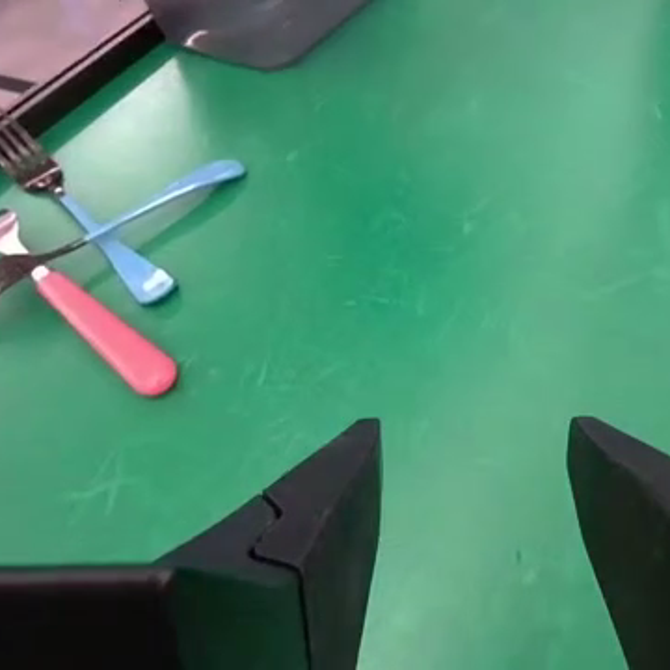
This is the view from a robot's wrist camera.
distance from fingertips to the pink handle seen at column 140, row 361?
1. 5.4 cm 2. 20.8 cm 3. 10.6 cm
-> 2
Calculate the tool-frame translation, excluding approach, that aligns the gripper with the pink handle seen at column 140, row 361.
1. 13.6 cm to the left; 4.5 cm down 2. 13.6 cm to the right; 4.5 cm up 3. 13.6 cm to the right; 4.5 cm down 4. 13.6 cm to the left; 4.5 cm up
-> 1
